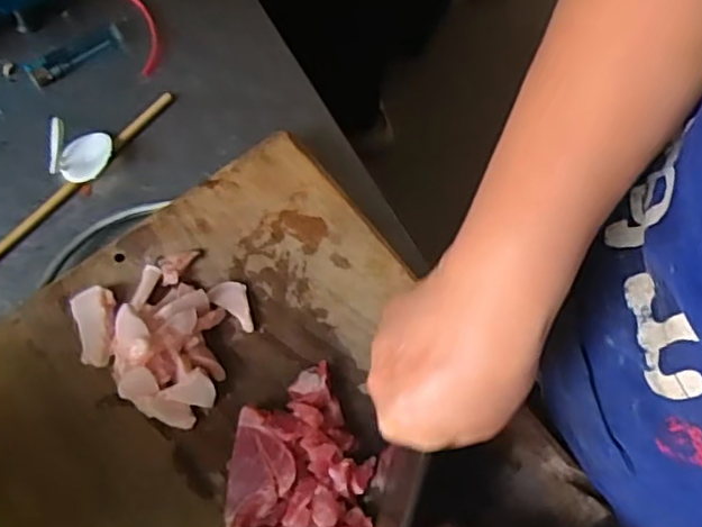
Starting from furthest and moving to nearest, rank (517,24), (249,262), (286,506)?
(517,24), (249,262), (286,506)

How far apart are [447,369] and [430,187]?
1121 mm

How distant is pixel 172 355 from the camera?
44.4 centimetres

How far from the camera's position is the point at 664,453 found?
35.0 cm

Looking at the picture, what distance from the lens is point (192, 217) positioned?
0.496m

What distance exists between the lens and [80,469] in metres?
0.439

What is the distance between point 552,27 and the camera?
1.027 feet

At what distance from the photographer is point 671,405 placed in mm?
340

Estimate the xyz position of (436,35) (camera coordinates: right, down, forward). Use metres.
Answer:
(0.172, -0.461, 1.390)

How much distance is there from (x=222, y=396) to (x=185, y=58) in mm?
297

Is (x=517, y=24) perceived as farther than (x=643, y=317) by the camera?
Yes

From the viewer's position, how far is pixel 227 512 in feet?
1.378

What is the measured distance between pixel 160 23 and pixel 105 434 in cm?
35.3

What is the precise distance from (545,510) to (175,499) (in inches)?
9.22

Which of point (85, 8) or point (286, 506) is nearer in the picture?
point (286, 506)

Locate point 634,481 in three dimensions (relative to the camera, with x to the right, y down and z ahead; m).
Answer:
(0.156, 0.120, 0.376)

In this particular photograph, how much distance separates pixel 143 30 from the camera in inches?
23.13

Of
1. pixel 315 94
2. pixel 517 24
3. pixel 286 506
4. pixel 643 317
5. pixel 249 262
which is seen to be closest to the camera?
pixel 643 317

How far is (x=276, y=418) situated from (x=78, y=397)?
0.443 ft

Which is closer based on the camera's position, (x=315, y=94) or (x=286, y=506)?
(x=286, y=506)

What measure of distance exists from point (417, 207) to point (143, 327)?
104.0 cm

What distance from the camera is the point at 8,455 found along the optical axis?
1.452 ft

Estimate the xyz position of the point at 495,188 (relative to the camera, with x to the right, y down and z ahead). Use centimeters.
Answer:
(6.8, -3.5, 32.1)
